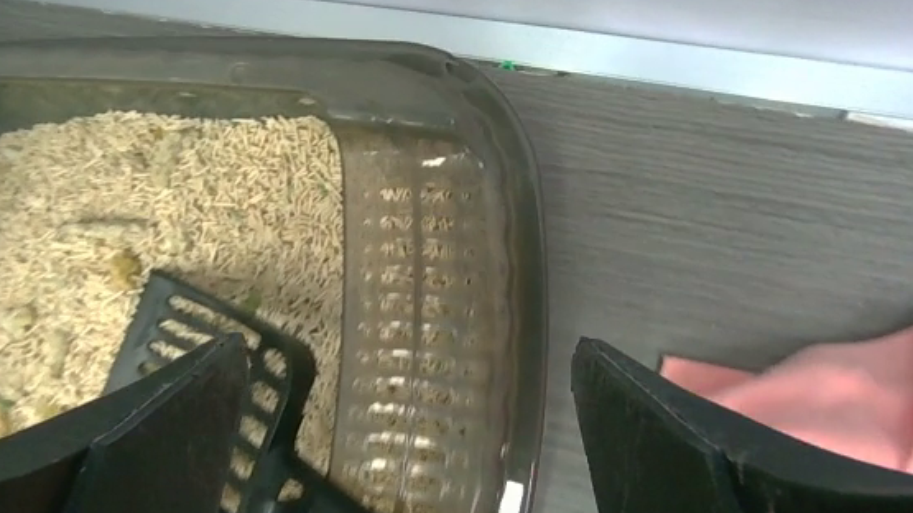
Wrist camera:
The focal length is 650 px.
<question>With 20 cm more along my pointing direction, would I still be short of the litter box at (423, 125)?
[a] Yes
[b] No</question>
<answer>b</answer>
<question>Which way is the cloth at (862, 400) from the fingertips, left or right, and how far?
[a] left: 15.7 cm
[b] right: 15.7 cm</question>
<answer>b</answer>
<question>What is the lateral distance, with direction, from the gripper tips to the litter box at (423, 125)? Use centimetres.</question>
<answer>Right: 0.4 cm</answer>
<question>Along the approach axis only, how far from the fingertips to the cloth at (862, 400)?
[a] 2.6 cm
[b] 1.3 cm</question>
<answer>a</answer>
